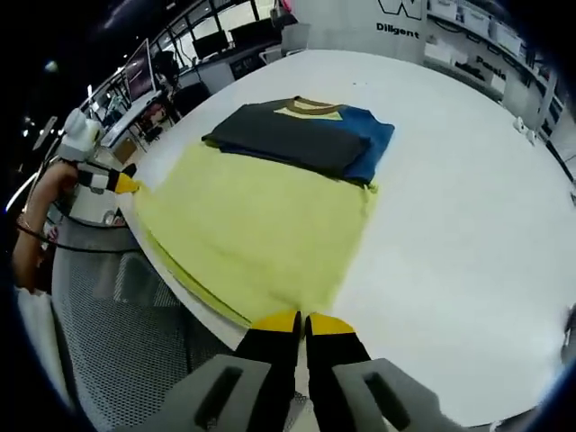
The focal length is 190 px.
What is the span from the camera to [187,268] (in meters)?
0.180

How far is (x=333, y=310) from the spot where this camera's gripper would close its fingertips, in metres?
0.047

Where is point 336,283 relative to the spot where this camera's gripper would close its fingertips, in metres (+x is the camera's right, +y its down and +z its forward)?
(0.024, 0.000, 0.047)

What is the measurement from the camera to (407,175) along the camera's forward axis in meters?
0.224

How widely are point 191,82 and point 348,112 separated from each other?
263.3 centimetres

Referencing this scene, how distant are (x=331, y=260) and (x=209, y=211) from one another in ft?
0.570

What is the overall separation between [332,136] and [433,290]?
25.3 cm

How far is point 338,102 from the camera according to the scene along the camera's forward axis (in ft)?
1.110

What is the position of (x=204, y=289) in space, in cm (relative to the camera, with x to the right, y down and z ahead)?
(-9.6, 6.5, 16.6)

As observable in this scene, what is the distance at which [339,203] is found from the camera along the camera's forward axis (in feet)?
0.707

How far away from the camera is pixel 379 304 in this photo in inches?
6.21

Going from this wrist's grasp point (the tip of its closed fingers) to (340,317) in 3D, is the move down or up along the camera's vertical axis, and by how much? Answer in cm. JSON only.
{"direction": "down", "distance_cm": 3.0}

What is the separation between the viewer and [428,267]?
164 millimetres

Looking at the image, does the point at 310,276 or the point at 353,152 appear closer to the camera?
the point at 310,276

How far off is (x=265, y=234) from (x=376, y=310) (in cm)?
14.1

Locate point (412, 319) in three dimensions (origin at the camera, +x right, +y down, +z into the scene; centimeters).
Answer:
(10.9, 9.2, 14.3)

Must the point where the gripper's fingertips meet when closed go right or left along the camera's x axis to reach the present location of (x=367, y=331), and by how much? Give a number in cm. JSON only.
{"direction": "right", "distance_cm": 5.1}

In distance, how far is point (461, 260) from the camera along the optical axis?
0.158 meters

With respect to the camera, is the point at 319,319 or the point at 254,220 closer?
the point at 319,319

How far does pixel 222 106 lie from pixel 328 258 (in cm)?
50.8

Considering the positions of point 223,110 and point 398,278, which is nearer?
point 398,278

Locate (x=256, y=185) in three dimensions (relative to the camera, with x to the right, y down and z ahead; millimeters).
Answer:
(-58, -53, 249)

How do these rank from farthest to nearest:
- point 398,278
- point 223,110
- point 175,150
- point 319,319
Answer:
point 223,110, point 175,150, point 398,278, point 319,319

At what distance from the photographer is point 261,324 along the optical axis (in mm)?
90

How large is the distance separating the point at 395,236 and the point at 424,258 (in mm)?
42

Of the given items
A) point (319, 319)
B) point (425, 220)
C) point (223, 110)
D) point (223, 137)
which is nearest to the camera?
point (319, 319)

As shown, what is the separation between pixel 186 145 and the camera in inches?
14.02
